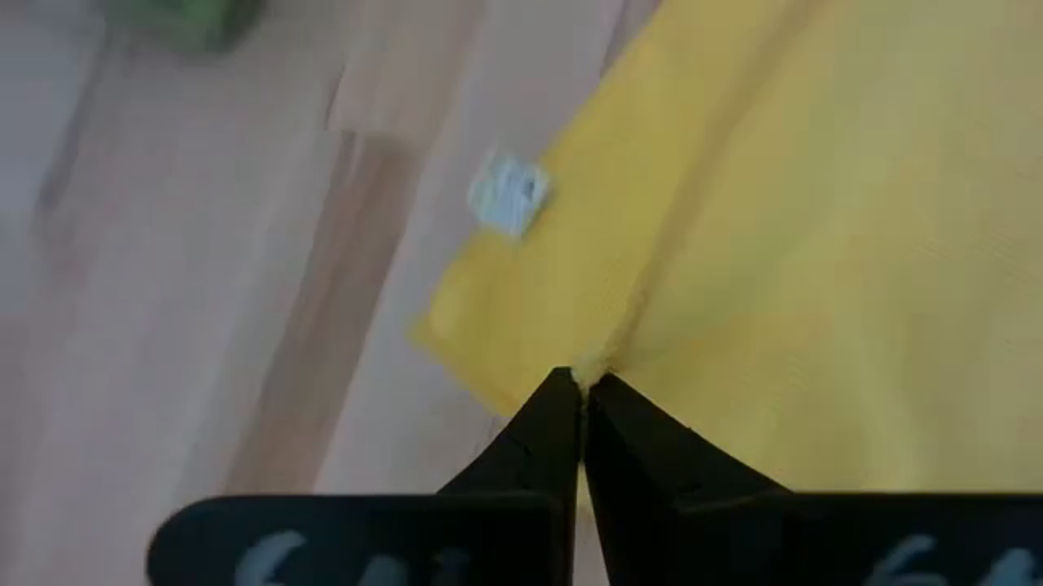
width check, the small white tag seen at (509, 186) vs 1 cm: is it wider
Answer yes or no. yes
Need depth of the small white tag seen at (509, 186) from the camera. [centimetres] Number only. 16.1
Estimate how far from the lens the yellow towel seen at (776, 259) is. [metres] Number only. 0.148
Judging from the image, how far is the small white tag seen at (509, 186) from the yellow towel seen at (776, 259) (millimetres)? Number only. 80
